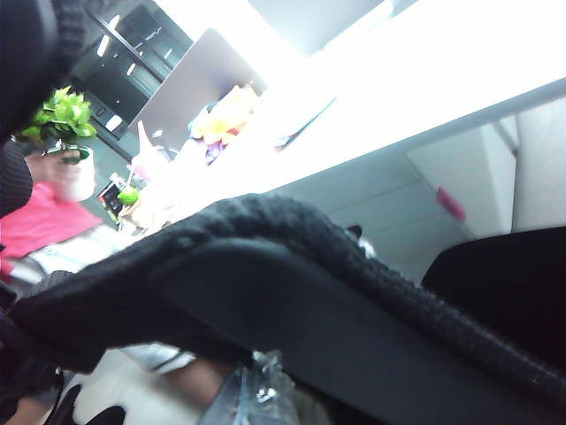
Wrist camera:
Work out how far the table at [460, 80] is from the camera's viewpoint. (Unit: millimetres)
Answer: Around 552 millimetres.
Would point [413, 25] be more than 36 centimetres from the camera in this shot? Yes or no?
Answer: Yes.
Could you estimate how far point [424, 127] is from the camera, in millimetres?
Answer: Around 534 millimetres.
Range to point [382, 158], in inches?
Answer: Around 23.7 inches.
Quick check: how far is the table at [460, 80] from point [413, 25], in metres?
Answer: Around 0.398 metres.
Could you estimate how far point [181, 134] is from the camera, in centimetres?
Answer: Around 200.3 centimetres.
